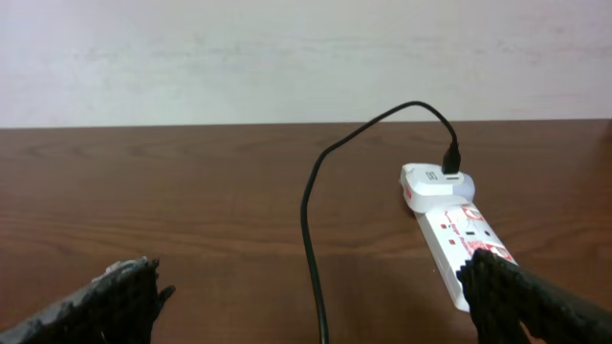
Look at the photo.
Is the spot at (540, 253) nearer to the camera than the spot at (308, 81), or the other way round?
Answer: spot at (540, 253)
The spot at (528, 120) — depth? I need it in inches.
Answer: 22.9
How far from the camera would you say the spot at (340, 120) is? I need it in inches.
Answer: 24.4
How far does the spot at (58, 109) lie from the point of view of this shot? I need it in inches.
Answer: 24.7
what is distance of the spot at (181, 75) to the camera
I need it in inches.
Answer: 23.0
